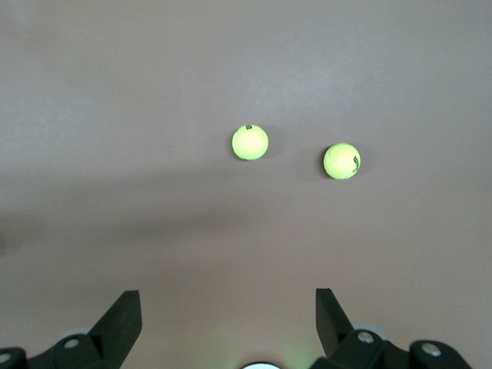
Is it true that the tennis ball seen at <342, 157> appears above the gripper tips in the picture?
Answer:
Yes.
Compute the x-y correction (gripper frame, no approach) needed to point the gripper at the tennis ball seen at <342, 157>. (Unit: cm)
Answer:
To center the tennis ball seen at <342, 157> on the tool axis, the gripper moves 18.8 centimetres right and 6.6 centimetres up.
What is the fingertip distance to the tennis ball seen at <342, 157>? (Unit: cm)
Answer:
The straight-line distance between the gripper tips and the tennis ball seen at <342, 157> is 43.7 centimetres.
